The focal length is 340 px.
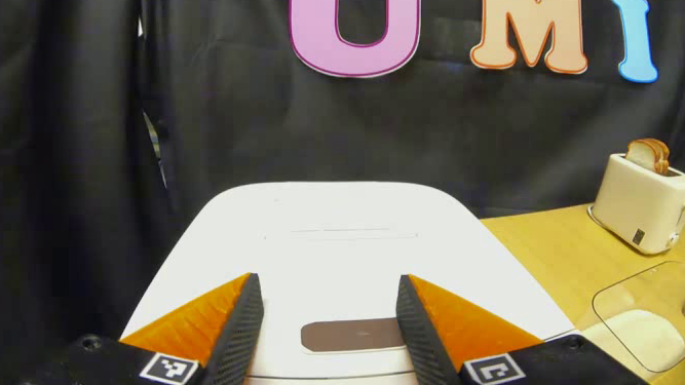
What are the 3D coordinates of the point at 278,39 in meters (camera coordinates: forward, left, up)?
(0.604, 0.133, 0.359)

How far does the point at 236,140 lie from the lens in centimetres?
63.8

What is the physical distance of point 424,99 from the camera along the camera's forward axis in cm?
66.3

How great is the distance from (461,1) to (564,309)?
26.84 inches

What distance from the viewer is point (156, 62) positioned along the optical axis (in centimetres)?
50.9

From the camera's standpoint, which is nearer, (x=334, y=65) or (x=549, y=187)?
(x=334, y=65)

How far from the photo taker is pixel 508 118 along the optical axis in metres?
0.676

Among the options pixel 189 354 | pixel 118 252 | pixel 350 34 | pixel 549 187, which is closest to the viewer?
pixel 189 354

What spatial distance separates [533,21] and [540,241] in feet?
1.801

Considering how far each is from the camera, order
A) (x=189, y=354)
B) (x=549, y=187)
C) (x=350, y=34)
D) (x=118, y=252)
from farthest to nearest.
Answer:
(x=549, y=187) > (x=350, y=34) > (x=118, y=252) > (x=189, y=354)

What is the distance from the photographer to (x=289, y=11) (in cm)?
58.3

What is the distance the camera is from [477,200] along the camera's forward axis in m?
0.782

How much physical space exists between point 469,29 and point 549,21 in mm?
227

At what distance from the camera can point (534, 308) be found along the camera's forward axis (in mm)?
151

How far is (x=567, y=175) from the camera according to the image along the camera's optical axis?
0.733 metres

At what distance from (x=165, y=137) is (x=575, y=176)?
1.011 metres

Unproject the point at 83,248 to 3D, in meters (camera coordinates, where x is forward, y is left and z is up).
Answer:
(0.462, 0.474, -0.143)

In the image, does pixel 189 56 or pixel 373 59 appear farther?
pixel 373 59

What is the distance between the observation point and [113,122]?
46.3 cm

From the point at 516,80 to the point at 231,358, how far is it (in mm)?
773

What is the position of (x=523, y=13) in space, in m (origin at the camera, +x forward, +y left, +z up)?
(0.547, -0.417, 0.434)

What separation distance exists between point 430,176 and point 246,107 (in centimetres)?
44.9

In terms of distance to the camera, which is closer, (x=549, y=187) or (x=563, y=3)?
(x=563, y=3)
